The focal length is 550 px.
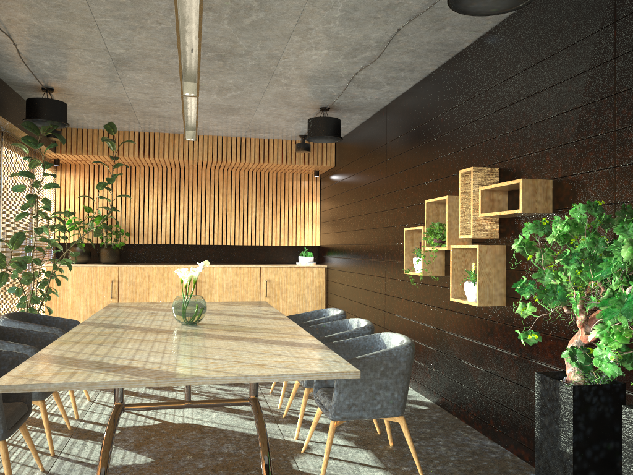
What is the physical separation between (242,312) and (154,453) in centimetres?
174

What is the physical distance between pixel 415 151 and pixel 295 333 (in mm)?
2942

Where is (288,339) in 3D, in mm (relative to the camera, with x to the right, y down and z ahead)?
(-199, 737, 3974)

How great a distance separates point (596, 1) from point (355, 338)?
2.86 metres

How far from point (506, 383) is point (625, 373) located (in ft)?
4.23

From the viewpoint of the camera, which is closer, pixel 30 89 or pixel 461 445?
pixel 461 445

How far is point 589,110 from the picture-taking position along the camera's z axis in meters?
3.52

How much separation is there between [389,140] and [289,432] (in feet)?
12.9

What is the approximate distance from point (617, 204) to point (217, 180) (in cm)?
814

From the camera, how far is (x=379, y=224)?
742cm

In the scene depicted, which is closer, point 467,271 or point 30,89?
point 467,271

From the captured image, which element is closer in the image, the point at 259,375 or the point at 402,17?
the point at 259,375

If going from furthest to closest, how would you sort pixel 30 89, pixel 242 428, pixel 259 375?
1. pixel 30 89
2. pixel 242 428
3. pixel 259 375

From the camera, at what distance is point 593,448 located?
288 cm

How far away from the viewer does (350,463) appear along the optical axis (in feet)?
13.3

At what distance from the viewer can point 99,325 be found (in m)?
4.58

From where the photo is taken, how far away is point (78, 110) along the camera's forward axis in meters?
7.72

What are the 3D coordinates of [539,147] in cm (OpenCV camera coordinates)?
(164, -66, 401)

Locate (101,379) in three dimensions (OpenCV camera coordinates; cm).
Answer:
(-106, 70, 271)

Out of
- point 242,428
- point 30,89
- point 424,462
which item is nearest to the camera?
point 424,462

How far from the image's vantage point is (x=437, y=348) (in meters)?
5.62

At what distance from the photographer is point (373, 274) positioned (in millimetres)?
7669

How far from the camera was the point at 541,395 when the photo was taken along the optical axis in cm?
311
